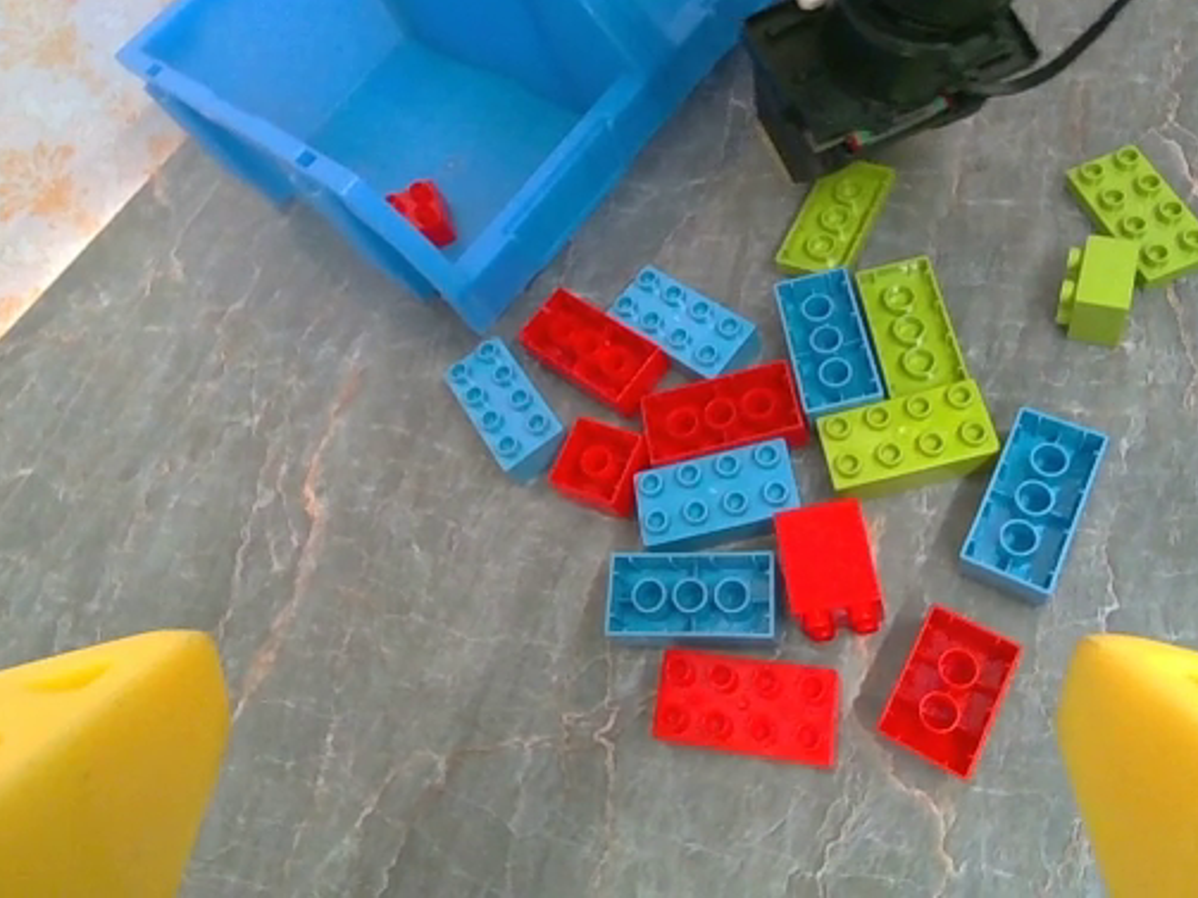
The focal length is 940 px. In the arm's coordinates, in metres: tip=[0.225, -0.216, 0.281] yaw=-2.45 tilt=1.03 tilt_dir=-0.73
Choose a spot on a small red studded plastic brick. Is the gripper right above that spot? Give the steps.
Small red studded plastic brick: at (768, 708)
Where the gripper would land: (845, 843)
Offset right in the image ≈ -0.021 m
Offset up in the image ≈ 0.042 m
Image right, in the arm's axes = (cos(yaw), sin(yaw)) = (cos(-2.45), sin(-2.45)) = (-0.770, -0.638)
Image up, in the arm's axes = (-sin(yaw), cos(yaw)) = (0.638, -0.770)
Move = offset right × image right + offset up × image up = -0.021 × (-0.770, -0.638) + 0.042 × (0.638, -0.770) = (0.043, -0.019) m
Goal = tip + move = (0.225, -0.216) + (0.043, -0.019) = (0.268, -0.235) m
Distance to move = √(0.043² + (-0.019)²) = 0.047 m
Lined up (within 0.02 m)? 0.047 ≥ 0.02, so no
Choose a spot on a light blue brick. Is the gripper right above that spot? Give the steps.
Light blue brick: at (1022, 534)
Where the gripper would land: (845, 843)
Offset right in the image ≈ 0.075 m
Offset up in the image ≈ 0.096 m
Image right, in the arm's axes = (cos(yaw), sin(yaw)) = (cos(-2.45), sin(-2.45)) = (-0.770, -0.638)
Image up, in the arm's axes = (-sin(yaw), cos(yaw)) = (0.638, -0.770)
Move = offset right × image right + offset up × image up = 0.075 × (-0.770, -0.638) + 0.096 × (0.638, -0.770) = (0.003, -0.122) m
Goal = tip + move = (0.225, -0.216) + (0.003, -0.122) = (0.228, -0.338) m
Distance to move = √(0.003² + (-0.122)²) = 0.122 m
Lined up (within 0.02 m)? 0.122 ≥ 0.02, so no
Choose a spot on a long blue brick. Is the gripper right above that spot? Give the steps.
Long blue brick: at (668, 599)
Where the gripper would land: (845, 843)
Offset right in the image ≈ -0.055 m
Offset up in the image ≈ 0.084 m
Image right, in the arm's axes = (cos(yaw), sin(yaw)) = (cos(-2.45), sin(-2.45)) = (-0.770, -0.638)
Image up, in the arm's axes = (-sin(yaw), cos(yaw)) = (0.638, -0.770)
Move = offset right × image right + offset up × image up = -0.055 × (-0.770, -0.638) + 0.084 × (0.638, -0.770) = (0.096, -0.030) m
Goal = tip + move = (0.225, -0.216) + (0.096, -0.030) = (0.321, -0.246) m
Distance to move = √(0.096² + (-0.030)²) = 0.101 m
Lined up (within 0.02 m)? 0.101 ≥ 0.02, so no
